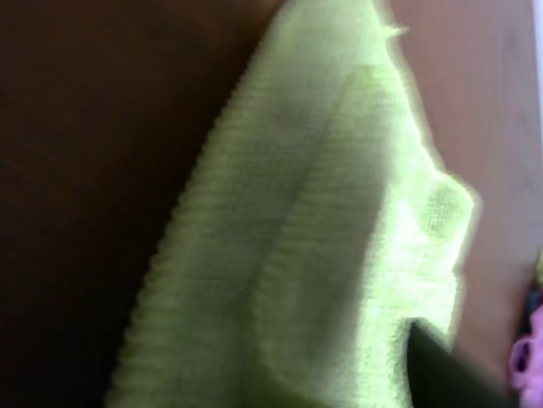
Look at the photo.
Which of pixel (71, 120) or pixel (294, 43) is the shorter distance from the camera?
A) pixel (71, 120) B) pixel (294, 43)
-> A
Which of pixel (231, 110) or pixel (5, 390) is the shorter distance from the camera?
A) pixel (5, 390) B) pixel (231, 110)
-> A
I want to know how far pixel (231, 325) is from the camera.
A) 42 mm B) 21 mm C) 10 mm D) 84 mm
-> D
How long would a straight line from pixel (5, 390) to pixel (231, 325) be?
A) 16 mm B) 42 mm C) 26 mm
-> B
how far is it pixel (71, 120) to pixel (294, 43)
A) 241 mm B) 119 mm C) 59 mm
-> C
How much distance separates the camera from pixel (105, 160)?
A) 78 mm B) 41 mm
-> A
